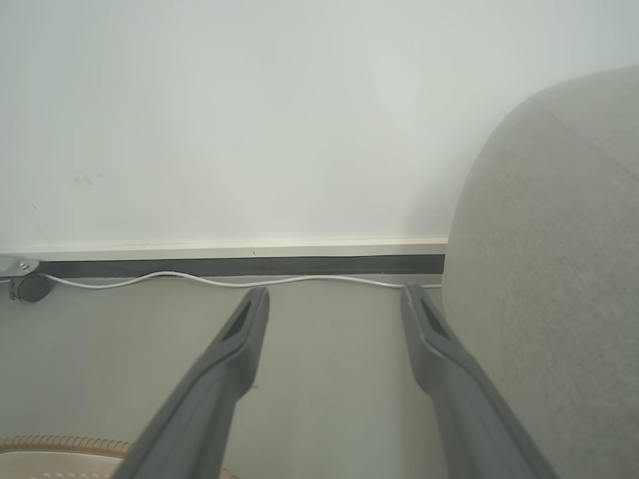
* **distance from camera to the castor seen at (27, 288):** 63.7cm
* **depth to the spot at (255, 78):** 42.6cm
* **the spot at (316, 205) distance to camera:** 53.3cm
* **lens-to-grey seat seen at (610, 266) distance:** 13.2cm
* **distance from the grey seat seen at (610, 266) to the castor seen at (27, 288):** 86.5cm
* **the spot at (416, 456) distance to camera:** 34.4cm
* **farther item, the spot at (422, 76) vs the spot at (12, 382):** the spot at (12, 382)
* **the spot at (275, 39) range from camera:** 39.7cm
